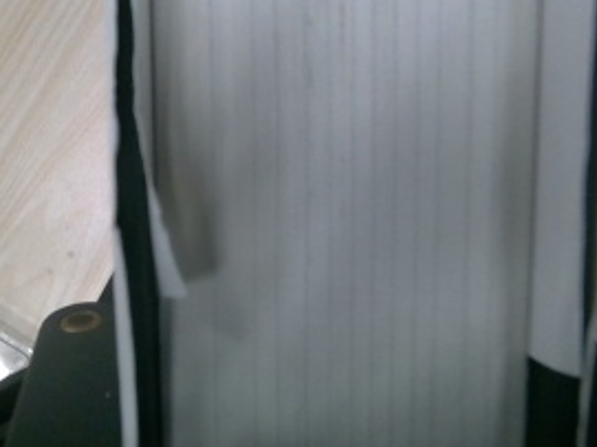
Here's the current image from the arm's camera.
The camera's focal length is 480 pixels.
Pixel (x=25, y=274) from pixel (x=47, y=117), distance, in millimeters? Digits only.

84

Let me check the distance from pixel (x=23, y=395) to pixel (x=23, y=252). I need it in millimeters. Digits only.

212

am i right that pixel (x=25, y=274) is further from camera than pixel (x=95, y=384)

yes

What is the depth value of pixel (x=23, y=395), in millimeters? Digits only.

58

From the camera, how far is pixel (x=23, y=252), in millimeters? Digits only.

239

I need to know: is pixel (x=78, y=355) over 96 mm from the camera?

no

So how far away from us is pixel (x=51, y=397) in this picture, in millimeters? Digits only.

58

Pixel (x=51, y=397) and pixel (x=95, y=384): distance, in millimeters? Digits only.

6

